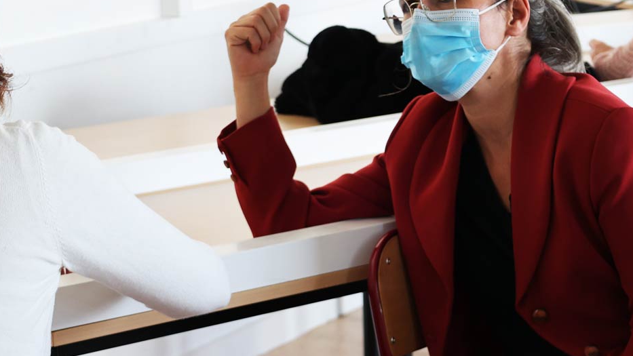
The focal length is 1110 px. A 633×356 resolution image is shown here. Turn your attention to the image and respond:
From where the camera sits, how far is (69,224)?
106 cm

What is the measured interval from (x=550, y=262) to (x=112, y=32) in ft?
6.70

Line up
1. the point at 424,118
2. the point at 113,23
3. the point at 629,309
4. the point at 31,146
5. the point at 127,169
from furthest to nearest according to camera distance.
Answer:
the point at 113,23
the point at 127,169
the point at 424,118
the point at 629,309
the point at 31,146

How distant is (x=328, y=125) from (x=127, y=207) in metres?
1.19

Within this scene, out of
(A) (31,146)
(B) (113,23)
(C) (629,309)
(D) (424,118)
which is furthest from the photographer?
(B) (113,23)

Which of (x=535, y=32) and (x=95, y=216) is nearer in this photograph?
(x=95, y=216)

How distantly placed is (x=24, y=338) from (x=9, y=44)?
6.46 feet

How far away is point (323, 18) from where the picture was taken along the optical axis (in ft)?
12.5

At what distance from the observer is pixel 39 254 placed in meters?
1.05

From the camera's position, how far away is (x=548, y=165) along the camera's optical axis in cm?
131

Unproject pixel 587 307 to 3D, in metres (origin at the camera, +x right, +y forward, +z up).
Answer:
(0.32, 1.32, -0.15)

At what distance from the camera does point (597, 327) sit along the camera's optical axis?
1330mm

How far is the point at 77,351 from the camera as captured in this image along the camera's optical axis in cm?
126

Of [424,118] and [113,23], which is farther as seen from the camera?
[113,23]

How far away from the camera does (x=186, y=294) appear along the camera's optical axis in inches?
47.0

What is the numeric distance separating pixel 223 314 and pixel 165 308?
0.16 meters

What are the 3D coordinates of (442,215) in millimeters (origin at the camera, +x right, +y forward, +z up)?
(160, 1409, -48)

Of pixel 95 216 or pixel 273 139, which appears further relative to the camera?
pixel 273 139

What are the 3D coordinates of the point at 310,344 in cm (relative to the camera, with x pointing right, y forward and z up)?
(-2, 322, -48)

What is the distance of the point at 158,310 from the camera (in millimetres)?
1242

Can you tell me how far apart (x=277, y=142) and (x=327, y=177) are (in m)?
0.53

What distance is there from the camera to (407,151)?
5.00 ft

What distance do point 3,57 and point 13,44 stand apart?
2.4 inches
